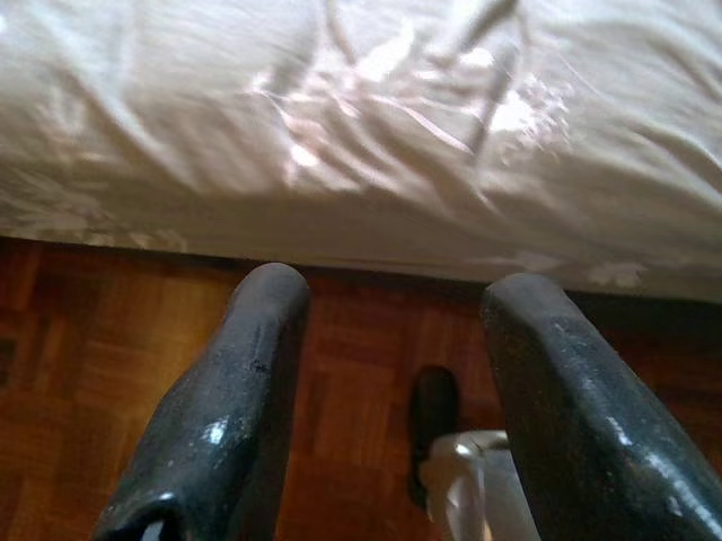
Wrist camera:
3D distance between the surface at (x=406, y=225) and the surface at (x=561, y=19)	0.18 m.
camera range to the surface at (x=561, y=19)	0.30 m.
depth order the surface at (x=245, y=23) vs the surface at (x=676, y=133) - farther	The surface at (x=245, y=23).
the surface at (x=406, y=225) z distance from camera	0.35 m.
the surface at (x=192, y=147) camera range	0.34 m.
